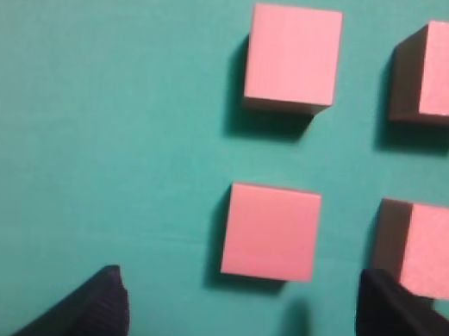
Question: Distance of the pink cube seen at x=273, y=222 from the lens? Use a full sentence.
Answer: The range from the camera to the pink cube seen at x=273, y=222 is 0.138 metres.

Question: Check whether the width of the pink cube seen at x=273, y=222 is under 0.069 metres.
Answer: yep

